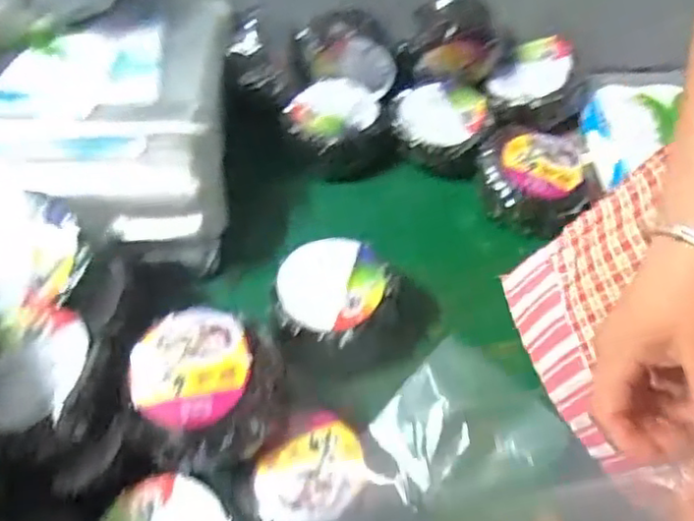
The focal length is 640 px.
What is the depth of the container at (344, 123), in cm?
117.9
